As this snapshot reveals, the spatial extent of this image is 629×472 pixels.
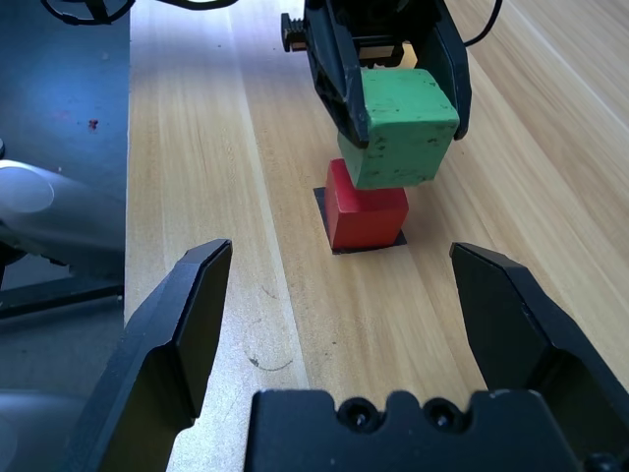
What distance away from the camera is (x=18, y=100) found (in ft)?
4.243

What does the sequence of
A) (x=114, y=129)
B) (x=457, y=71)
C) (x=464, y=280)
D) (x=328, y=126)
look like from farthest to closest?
(x=114, y=129)
(x=328, y=126)
(x=457, y=71)
(x=464, y=280)

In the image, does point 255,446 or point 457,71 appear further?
point 457,71

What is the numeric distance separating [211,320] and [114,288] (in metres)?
0.900

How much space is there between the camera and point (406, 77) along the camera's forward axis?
0.179 m

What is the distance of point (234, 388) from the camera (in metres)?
0.191

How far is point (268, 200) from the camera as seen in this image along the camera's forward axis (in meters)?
0.251

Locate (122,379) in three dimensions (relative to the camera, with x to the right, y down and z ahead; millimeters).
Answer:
(-33, 26, 69)

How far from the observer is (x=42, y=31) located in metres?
1.511

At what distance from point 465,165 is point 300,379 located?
0.626 ft

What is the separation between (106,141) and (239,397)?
1240 mm

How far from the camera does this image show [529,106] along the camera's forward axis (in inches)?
12.57

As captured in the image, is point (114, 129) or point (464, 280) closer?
point (464, 280)

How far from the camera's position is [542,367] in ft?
0.271

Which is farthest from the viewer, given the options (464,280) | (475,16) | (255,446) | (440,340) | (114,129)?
(114,129)

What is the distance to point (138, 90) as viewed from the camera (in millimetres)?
297

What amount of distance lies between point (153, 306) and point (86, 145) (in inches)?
52.08

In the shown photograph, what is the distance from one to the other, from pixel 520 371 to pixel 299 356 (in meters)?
0.124

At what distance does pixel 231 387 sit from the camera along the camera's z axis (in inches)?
7.52

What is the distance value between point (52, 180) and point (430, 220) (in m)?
0.384

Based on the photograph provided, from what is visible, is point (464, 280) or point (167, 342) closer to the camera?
point (167, 342)

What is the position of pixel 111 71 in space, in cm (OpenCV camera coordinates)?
(-71.5, -59.5, 139.7)

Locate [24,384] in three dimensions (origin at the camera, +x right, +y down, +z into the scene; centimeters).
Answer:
(-62.7, 33.1, 84.7)
